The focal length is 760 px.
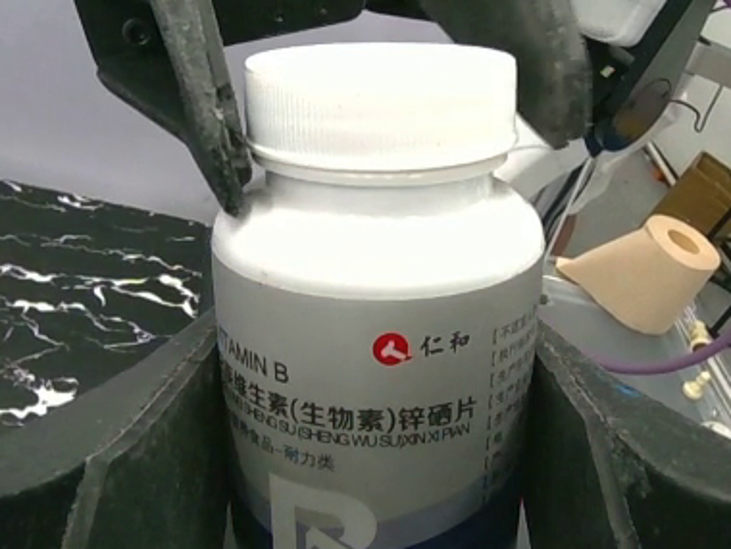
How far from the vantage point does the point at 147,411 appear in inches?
3.72

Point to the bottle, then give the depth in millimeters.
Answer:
(372, 403), 100 millimeters

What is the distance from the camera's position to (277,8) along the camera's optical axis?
0.17m

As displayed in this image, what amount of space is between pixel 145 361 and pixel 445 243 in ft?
0.16

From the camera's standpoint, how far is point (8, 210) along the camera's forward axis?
67.9 cm

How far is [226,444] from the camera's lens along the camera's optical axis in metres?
0.13

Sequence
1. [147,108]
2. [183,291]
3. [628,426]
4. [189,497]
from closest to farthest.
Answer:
1. [628,426]
2. [189,497]
3. [147,108]
4. [183,291]

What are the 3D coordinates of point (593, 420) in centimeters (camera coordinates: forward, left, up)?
(9.2, -2.8, -1.8)

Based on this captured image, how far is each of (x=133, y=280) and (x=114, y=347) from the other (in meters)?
0.08

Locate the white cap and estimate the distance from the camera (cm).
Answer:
(383, 93), 9.0 cm

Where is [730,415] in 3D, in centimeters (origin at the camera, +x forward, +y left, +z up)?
(81.6, -39.8, -15.3)

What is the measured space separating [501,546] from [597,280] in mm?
822

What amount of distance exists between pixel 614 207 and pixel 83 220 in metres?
2.65

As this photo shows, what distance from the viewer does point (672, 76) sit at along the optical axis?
449 mm

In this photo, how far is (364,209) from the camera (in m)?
0.10

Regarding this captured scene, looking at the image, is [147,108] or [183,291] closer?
[147,108]

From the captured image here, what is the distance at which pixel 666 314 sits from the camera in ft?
2.87

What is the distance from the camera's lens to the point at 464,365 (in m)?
0.10

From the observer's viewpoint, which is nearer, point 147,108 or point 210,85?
point 210,85
